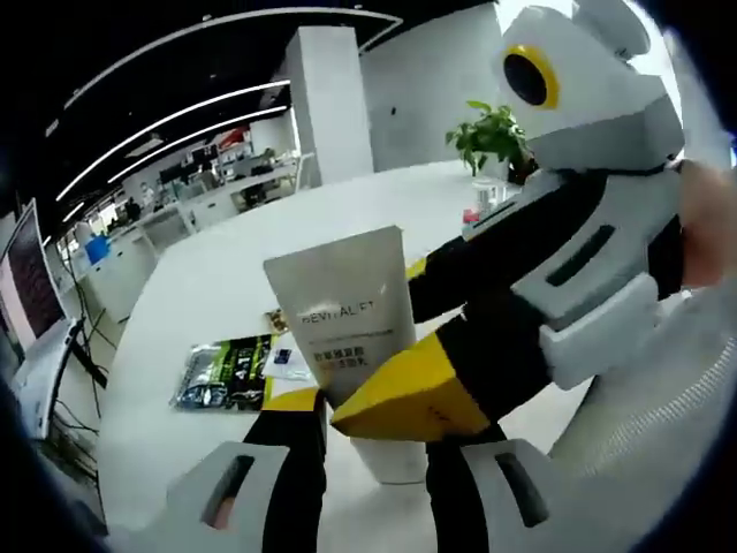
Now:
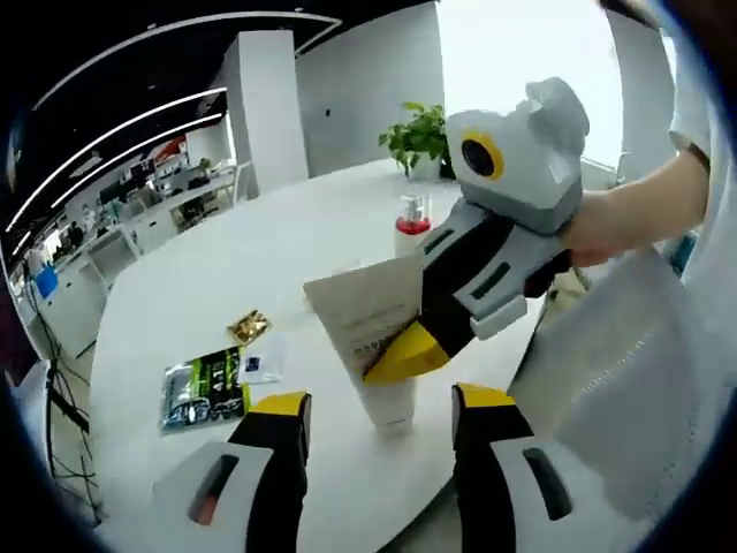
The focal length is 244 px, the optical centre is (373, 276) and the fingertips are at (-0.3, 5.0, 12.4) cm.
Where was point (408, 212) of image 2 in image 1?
[477, 204]
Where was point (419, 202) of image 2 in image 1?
[492, 192]
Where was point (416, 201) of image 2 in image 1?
[487, 190]
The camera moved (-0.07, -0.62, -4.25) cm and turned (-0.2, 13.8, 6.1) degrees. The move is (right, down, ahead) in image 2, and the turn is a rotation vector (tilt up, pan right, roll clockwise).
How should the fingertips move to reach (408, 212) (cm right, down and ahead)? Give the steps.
Same point in image 1: (477, 204)
Lens distortion: too large to triangulate
Depth by eye ≈ 28.3 cm
Right of the camera ≈ 4.2 cm
Down from the camera ≈ -7.6 cm
Offset = (right, down, depth) − fingertips = (4.2, -7.6, 28.3) − (-0.3, 5.0, 12.4) = (4.5, -12.6, 15.9) cm
If I closed now, would that point be between the fingertips? no
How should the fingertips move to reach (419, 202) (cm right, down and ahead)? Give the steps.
Same point in image 1: (492, 192)
Lens distortion: too large to triangulate
Depth by eye ≈ 27.8 cm
Right of the camera ≈ 5.6 cm
Down from the camera ≈ -8.8 cm
Offset = (right, down, depth) − fingertips = (5.6, -8.8, 27.8) − (-0.3, 5.0, 12.4) = (5.9, -13.8, 15.4) cm
If I closed now, would that point be between the fingertips? no
